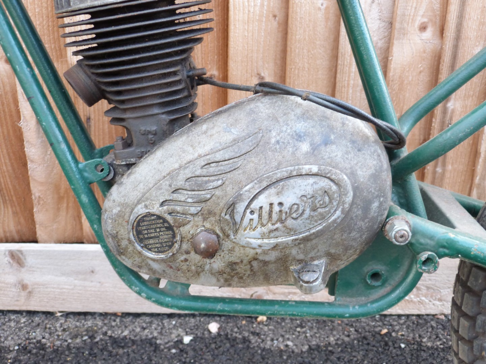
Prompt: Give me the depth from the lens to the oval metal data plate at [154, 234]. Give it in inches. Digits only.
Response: 33.8

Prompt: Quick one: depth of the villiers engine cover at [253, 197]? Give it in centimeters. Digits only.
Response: 82.7

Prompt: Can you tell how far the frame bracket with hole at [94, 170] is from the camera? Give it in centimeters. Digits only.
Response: 91.7

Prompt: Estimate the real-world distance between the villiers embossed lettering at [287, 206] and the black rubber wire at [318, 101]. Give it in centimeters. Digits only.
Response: 14.6

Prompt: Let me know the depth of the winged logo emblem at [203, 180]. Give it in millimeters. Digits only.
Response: 830

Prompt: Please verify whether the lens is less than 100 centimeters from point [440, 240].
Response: yes

